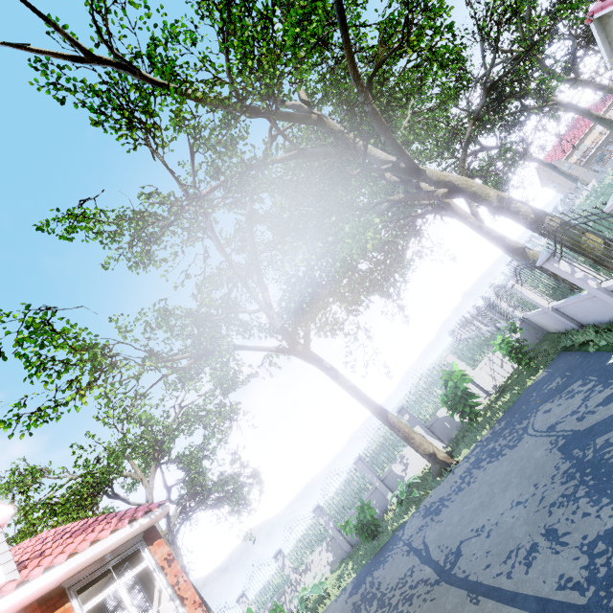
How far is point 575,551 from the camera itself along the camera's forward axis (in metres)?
4.33

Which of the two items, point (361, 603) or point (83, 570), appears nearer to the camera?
point (83, 570)

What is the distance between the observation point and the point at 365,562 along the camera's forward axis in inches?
466

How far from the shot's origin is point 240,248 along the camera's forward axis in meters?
18.7

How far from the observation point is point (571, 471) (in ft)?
18.3

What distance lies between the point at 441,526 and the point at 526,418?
3912mm

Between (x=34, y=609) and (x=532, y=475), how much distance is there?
11433 millimetres

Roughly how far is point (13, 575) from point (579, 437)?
42.1 ft

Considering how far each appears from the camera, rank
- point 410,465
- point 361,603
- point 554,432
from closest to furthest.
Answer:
1. point 554,432
2. point 361,603
3. point 410,465

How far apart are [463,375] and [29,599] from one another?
46.0 feet

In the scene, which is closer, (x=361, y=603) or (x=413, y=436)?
(x=361, y=603)

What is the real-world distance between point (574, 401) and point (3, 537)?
46.7 ft

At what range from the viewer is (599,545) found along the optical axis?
13.4ft

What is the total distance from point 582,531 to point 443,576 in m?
3.56

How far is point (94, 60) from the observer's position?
27.0 feet

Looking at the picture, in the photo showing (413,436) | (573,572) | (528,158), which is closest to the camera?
(573,572)

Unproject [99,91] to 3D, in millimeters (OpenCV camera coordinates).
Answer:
(-6110, -6336, 9031)

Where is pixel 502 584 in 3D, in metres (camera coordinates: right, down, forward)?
(3.23, 4.58, 5.05)

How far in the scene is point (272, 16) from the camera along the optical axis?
11367 millimetres

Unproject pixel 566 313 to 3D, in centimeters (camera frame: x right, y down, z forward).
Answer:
(816, 23, 962)

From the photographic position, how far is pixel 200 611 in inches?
349

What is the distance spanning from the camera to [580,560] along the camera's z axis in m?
4.15

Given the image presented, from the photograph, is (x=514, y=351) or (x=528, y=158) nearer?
(x=514, y=351)
